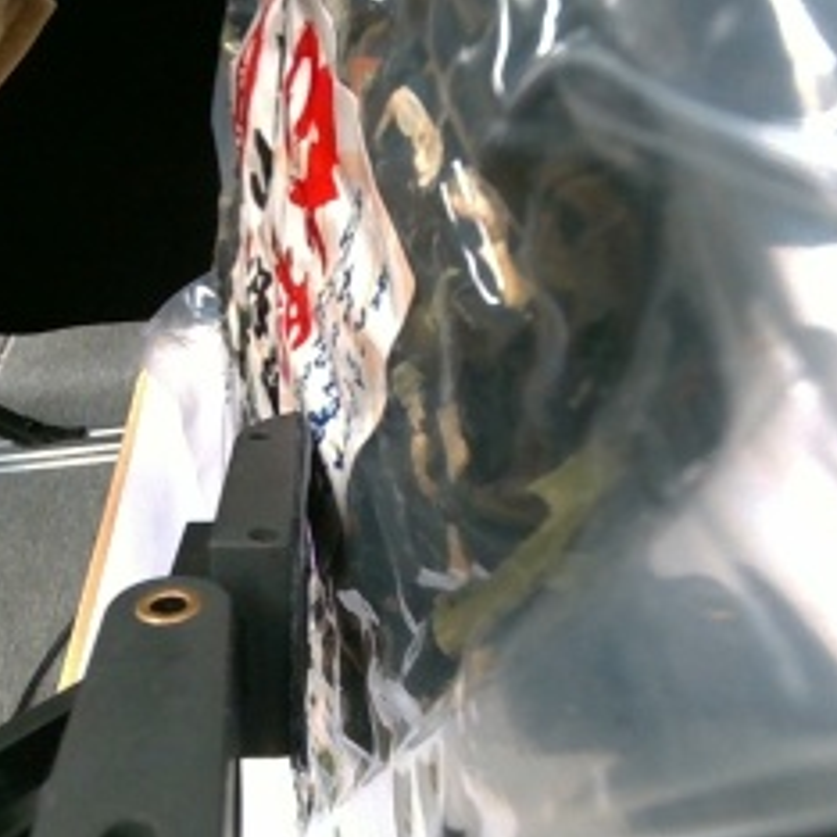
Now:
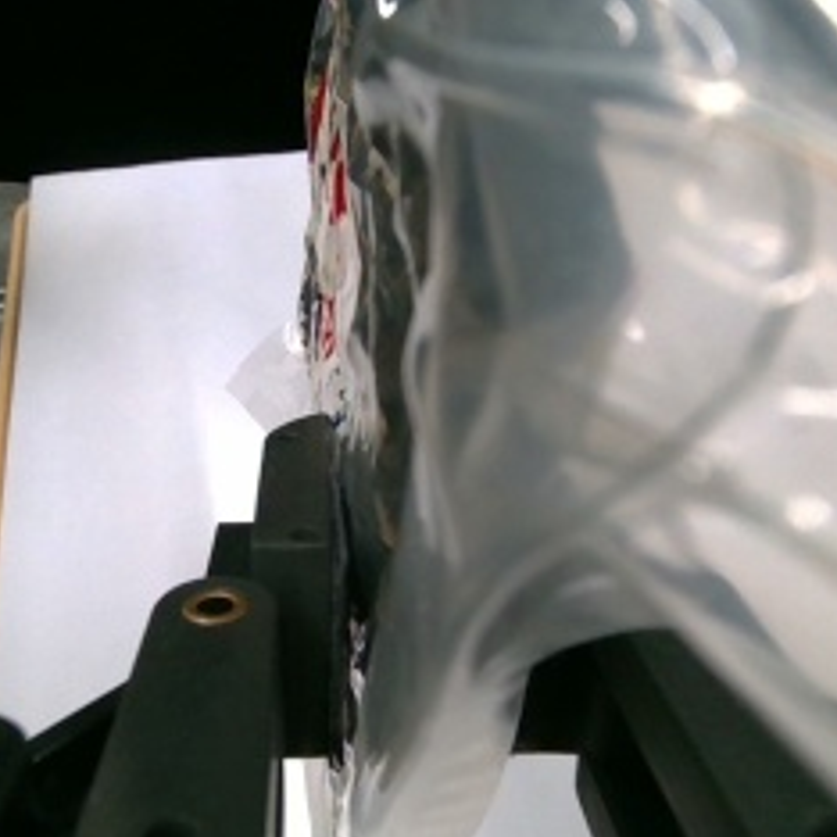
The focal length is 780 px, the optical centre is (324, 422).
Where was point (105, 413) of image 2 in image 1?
hidden
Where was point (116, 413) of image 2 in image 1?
hidden
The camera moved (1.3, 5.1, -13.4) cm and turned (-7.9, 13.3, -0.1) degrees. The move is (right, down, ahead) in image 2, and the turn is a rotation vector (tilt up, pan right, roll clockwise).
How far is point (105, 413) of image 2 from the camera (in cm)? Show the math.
In image 1: hidden, so can't triangulate
Depth ≈ 37.3 cm
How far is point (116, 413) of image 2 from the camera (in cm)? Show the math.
In image 1: hidden, so can't triangulate
Depth ≈ 37.3 cm
